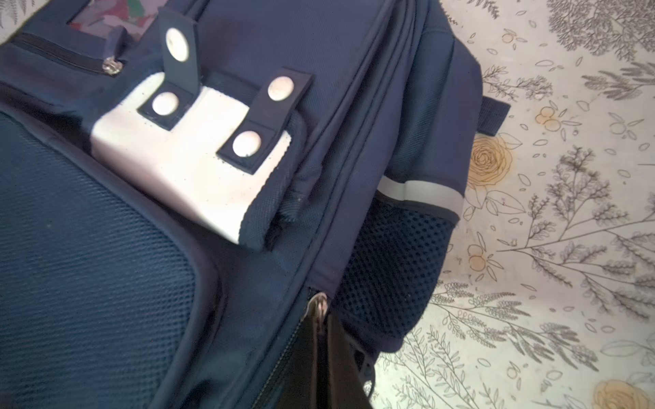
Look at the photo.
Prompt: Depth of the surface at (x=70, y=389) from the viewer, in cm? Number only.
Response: 7.8

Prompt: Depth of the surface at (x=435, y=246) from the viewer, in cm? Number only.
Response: 11.9

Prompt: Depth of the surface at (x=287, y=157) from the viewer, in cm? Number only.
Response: 10.9

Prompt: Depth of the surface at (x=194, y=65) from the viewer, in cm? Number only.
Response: 12.4

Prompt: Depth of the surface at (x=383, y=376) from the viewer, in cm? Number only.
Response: 16.7

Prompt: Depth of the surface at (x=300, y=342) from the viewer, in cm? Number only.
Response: 7.6

